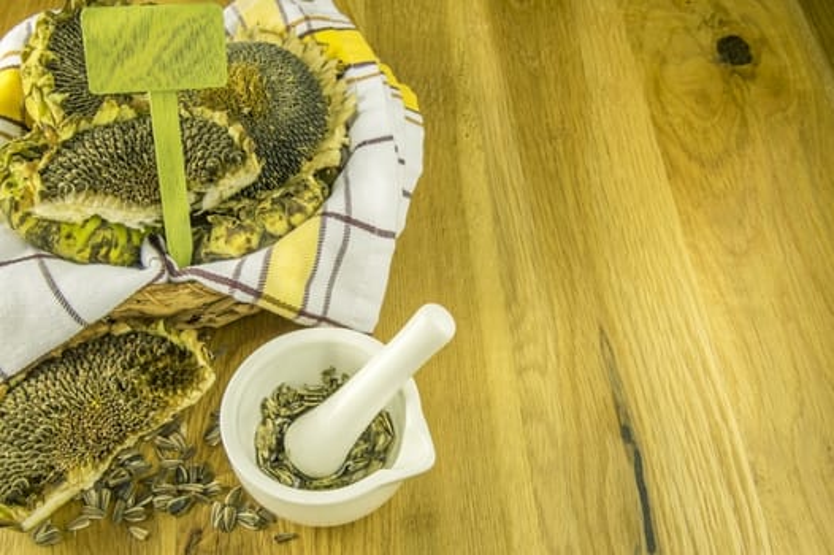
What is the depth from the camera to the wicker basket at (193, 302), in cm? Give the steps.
Opposite edges: (129, 298), (258, 311)
Physical size across the line of sight ≈ 8.2 cm
Size in the image = √((258 - 129)² + (311 - 298)²) = 130 px
Focal length ≈ 880 px
Depth = focal length × physical size / size in the image = 880 × 8.2 / 130 = 55.5 cm
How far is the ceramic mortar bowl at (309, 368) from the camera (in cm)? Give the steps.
Opposite edges: (220, 428), (430, 430)
Physical size across the line of sight ≈ 12.2 cm
Size in the image = √((430 - 220)² + (430 - 428)²) = 210 px
Depth = focal length × physical size / size in the image = 880 × 12.2 / 210 = 51.1 cm
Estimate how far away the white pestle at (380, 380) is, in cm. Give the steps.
Opposite edges: (449, 311), (294, 468)
Physical size across the line of sight ≈ 12.1 cm
Size in the image = √((449 - 294)² + (468 - 311)²) = 221 px
Depth = focal length × physical size / size in the image = 880 × 12.1 / 221 = 48.2 cm
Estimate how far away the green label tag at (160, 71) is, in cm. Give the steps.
Opposite edges: (166, 4), (180, 268)
Physical size across the line of sight ≈ 14.2 cm
Size in the image = √((180 - 166)² + (268 - 4)²) = 264 px
Depth = focal length × physical size / size in the image = 880 × 14.2 / 264 = 47.3 cm
